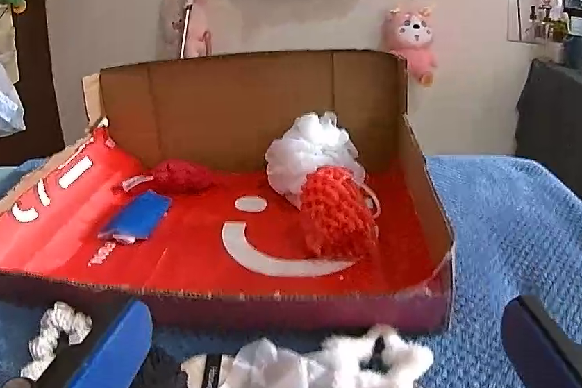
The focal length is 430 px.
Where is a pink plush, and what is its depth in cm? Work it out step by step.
Position in the image: (406, 35)
Opposite edges: (404, 11), (412, 76)
Size in pixels = √((412 - 404)² + (76 - 11)²) = 65 px
True size ≈ 20.3 cm
Distance from the camera = focal length · true size / size in pixels = 430 · 20.3 / 65 = 134.3 cm
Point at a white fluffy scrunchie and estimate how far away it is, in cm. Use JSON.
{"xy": [356, 386], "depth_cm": 20.4}
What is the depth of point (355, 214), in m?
0.313
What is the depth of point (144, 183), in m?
0.433
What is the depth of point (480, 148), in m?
1.435
